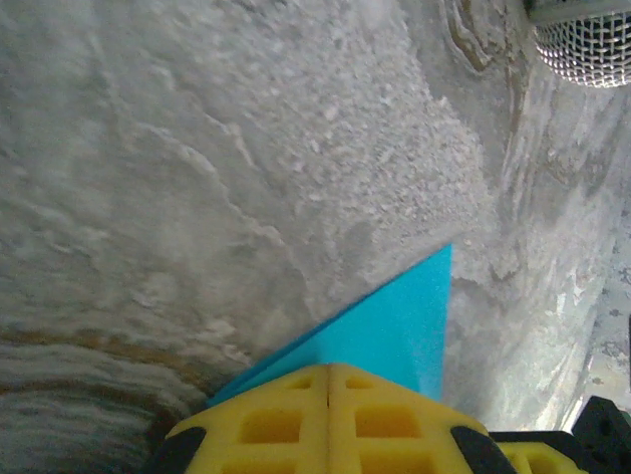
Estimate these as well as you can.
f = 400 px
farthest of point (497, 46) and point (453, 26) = Point (497, 46)
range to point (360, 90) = 8.7 cm
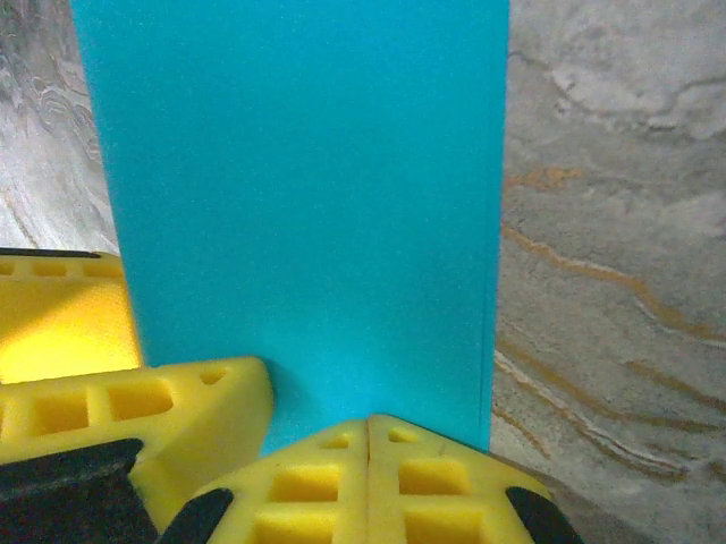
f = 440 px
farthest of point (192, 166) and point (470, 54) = Point (192, 166)
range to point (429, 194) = 7.0 cm
